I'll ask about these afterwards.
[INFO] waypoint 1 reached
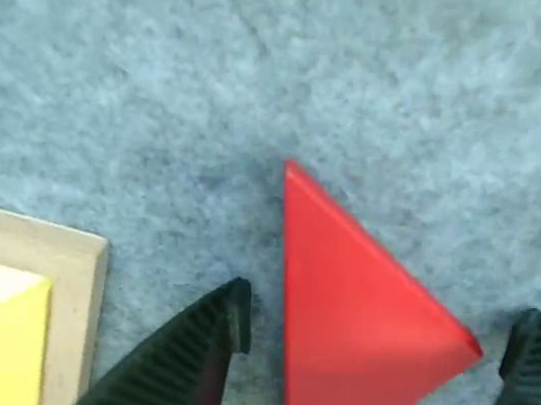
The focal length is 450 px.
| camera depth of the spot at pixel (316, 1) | 0.087 m |
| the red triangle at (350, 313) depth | 0.101 m |
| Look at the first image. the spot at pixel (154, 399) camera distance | 0.083 m |
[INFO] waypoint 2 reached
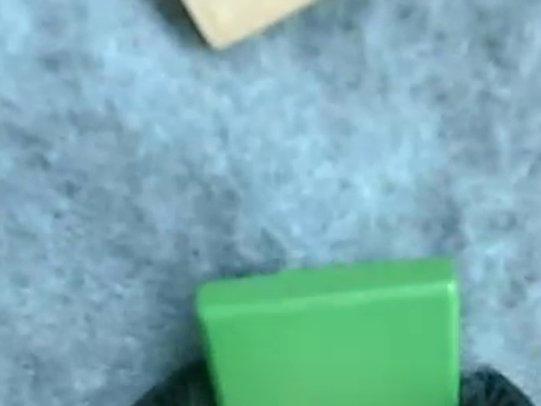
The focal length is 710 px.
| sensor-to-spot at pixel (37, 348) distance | 0.127 m |
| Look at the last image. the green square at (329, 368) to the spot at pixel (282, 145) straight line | 0.034 m |
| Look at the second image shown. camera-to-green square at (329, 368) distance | 0.102 m |
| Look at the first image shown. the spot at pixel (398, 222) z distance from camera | 0.105 m |
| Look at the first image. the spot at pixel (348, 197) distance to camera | 0.103 m |
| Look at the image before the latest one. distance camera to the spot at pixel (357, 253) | 0.097 m |
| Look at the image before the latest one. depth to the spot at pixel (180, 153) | 0.101 m |
